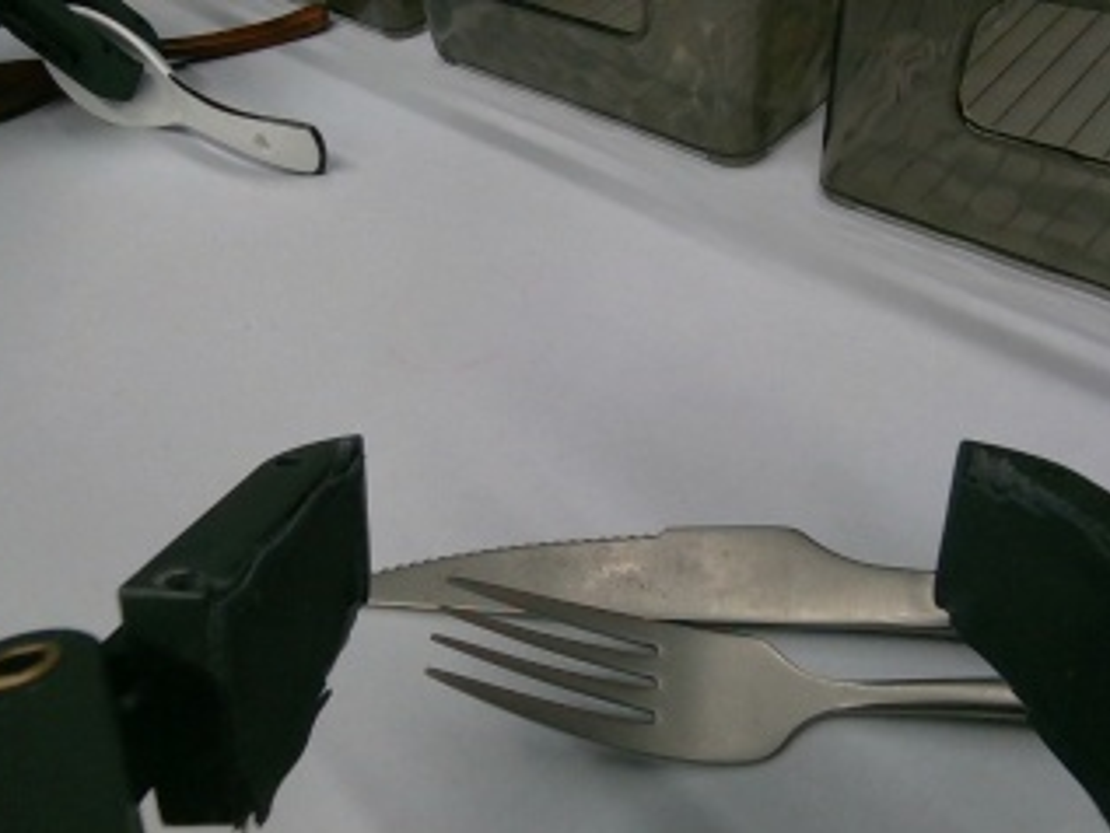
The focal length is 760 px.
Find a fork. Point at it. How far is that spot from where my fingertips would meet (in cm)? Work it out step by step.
Where the fingertips would meet: at (637, 464), depth ≈ 11.2 cm
Fork: at (723, 698), depth ≈ 13.0 cm
Forward = object depth - fingertip depth = 13.0 - 11.2 = 1.8 cm
Right of the fingertips ≈ 1.6 cm
Down from the fingertips ≈ 4.1 cm
Straight-line distance = √(forward² + right² + down²) = √(1.8² + 1.6² + 4.1²) = 4.8 cm
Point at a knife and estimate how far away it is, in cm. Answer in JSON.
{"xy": [754, 575], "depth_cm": 14.3}
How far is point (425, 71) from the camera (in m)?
0.293
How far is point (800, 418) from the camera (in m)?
0.165
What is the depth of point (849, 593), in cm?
13.8
